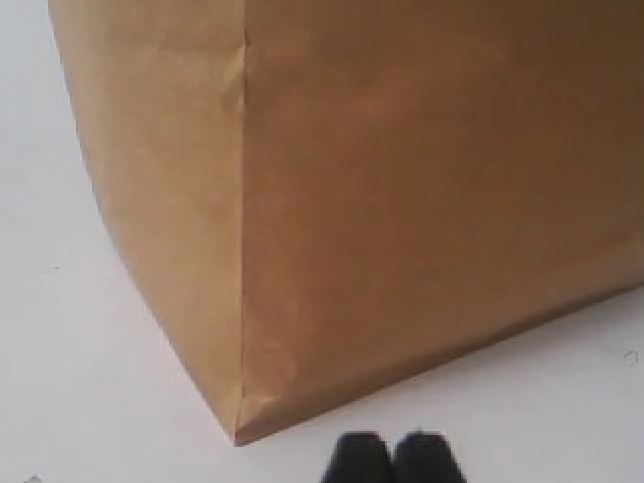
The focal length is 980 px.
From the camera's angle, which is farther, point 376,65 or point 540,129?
point 540,129

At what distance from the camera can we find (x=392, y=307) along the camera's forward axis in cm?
33.2

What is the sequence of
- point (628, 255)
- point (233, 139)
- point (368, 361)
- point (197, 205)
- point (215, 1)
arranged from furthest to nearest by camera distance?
point (628, 255), point (368, 361), point (197, 205), point (233, 139), point (215, 1)

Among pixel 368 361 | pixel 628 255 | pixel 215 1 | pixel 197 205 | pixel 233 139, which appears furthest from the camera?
pixel 628 255

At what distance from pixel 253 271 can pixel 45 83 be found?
303 mm

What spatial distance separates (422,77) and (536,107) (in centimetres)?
4.9

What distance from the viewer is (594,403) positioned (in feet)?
1.151

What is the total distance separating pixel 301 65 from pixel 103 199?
0.519ft

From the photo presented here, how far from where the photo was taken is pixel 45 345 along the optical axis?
14.74 inches

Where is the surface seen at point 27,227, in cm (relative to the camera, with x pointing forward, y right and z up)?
(43.8, -12.8, 0.6)

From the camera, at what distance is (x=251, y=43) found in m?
0.251

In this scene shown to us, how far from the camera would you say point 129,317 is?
0.389 meters

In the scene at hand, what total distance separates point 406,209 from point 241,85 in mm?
73

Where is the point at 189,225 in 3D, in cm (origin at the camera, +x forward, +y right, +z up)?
(31.4, -4.2, 0.5)

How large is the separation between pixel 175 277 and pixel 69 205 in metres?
0.135

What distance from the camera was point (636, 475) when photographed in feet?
1.060

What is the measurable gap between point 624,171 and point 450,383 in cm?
10.0

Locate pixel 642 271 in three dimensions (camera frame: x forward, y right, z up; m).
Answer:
(0.400, 0.132, -0.012)

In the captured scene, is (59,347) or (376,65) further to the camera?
(59,347)

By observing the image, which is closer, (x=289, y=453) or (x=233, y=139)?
(x=233, y=139)

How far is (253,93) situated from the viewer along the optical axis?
0.859ft

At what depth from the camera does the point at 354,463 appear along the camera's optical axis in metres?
0.107

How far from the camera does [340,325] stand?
1.065 ft
